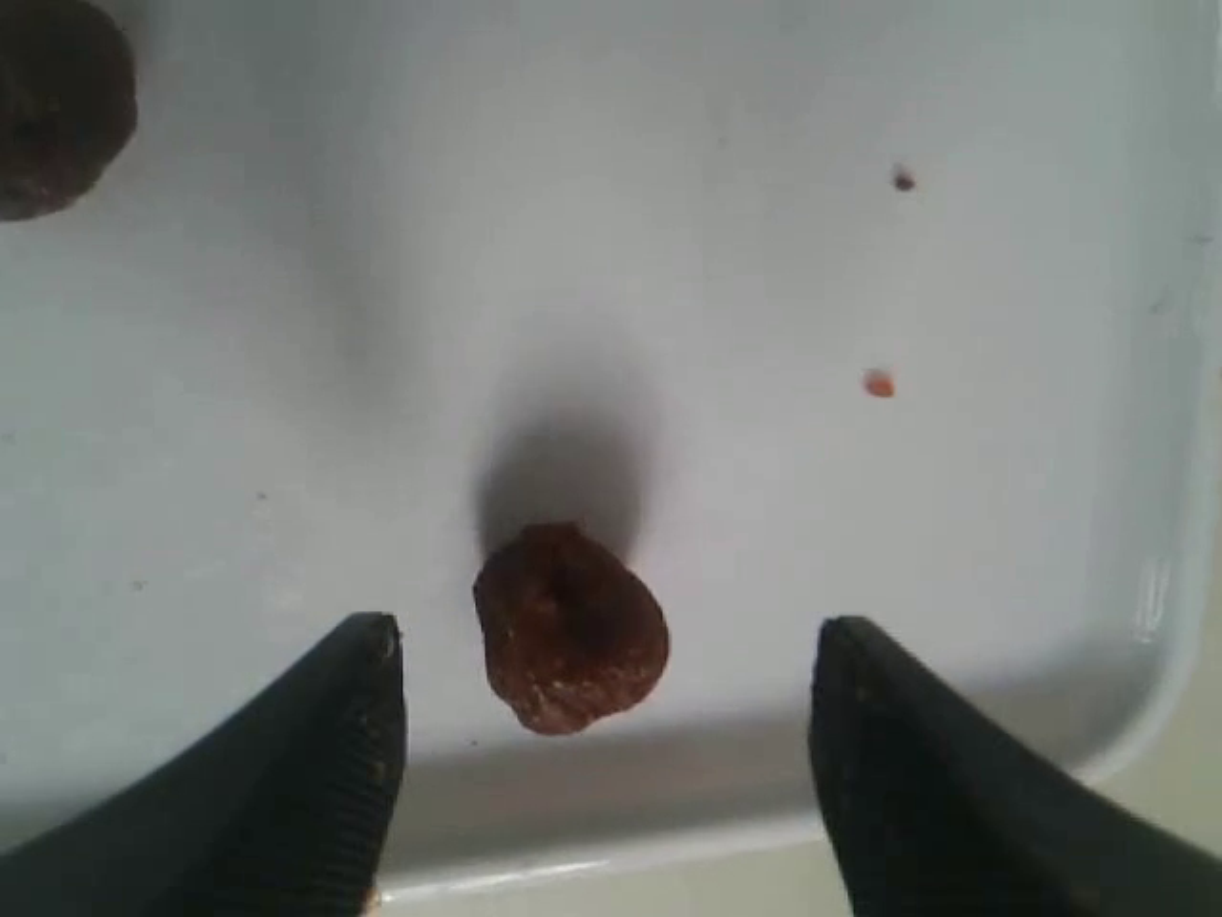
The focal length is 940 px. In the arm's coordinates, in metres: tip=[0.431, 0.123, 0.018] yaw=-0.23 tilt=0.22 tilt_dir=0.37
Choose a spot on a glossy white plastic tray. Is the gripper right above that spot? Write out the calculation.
Glossy white plastic tray: at (422, 277)
Spot straight below the gripper: (585, 625)
Offset right in the image ~ -0.022 m
Offset up in the image ~ 0.046 m
Image right, in the arm's axes = (cos(yaw), sin(yaw)) = (cos(-0.23), sin(-0.23)) = (0.974, -0.228)
Image up, in the arm's axes = (-sin(yaw), cos(yaw)) = (0.228, 0.974)
Move = offset right * image right + offset up * image up = -0.022 * (0.974, -0.228) + 0.046 * (0.228, 0.974) = (-0.011, 0.050) m
Target = tip + move = (0.431, 0.123) + (-0.011, 0.050) = (0.420, 0.173) m
Distance to move = sqrt((-0.011)**2 + 0.050**2) = 0.051 m
Lined up (within 0.02 m)? 0.051 >= 0.02, so no
